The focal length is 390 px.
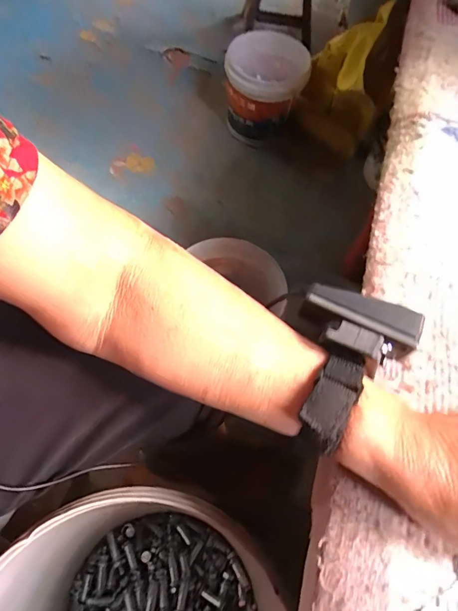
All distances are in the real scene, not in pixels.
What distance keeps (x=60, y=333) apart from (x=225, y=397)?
0.382 ft

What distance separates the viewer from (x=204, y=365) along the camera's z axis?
0.229m

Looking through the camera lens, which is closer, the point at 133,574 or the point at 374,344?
the point at 374,344

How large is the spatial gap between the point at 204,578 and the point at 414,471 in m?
0.493

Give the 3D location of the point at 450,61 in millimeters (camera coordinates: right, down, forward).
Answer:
(264, -290, 463)

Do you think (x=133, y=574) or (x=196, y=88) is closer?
(x=133, y=574)

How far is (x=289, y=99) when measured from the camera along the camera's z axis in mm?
916

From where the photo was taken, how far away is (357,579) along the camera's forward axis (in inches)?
8.53

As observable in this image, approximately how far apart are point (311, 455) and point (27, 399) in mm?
577

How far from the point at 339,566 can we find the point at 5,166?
279 mm

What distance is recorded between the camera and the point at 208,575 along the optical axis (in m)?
0.561

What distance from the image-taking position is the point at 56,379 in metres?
0.301

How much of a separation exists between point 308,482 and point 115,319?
0.636 metres

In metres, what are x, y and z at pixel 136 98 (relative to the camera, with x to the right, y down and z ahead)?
(-0.297, -0.666, 1.247)

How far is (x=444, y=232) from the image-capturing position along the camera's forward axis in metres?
0.336

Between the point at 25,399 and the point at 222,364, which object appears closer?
the point at 222,364

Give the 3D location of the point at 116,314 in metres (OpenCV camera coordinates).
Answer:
(-0.070, 0.005, 0.242)

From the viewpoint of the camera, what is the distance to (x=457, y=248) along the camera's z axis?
1.071 feet

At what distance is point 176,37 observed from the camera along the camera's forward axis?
4.208 feet

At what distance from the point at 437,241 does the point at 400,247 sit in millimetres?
34

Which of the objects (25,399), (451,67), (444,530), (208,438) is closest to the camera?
(444,530)

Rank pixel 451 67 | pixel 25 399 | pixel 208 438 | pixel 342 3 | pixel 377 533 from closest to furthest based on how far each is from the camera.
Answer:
pixel 377 533
pixel 25 399
pixel 451 67
pixel 208 438
pixel 342 3

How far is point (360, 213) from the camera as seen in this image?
100.4cm
